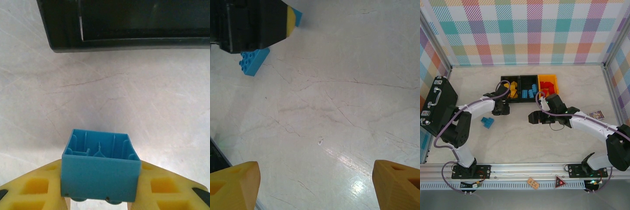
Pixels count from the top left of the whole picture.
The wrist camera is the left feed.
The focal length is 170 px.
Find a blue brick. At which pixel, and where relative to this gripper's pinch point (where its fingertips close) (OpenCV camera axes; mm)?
(100, 168), offset (2, -10, -25)

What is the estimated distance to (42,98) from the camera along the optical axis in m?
0.110

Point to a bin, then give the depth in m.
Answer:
[64,39], 0.074 m

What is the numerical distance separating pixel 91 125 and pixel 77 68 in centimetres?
3.9

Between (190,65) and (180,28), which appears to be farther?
(190,65)

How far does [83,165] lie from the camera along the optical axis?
6.7 centimetres

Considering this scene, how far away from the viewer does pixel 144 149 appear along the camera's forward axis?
0.122m

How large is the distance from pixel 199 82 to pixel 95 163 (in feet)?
0.306

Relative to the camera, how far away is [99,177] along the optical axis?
68mm

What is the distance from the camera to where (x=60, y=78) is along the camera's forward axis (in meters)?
0.110

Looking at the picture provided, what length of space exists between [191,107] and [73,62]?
0.282 ft

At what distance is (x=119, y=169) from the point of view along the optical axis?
0.069m

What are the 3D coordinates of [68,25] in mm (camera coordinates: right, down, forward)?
(-15, -33, 70)

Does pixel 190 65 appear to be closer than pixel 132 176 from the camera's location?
No

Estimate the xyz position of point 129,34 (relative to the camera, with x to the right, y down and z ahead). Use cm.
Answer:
(1.1, -3.2, 7.8)

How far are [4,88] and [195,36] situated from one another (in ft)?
0.369

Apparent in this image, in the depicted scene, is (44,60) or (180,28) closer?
(180,28)

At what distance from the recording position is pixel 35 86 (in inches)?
4.29

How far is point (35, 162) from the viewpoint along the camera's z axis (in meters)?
0.116
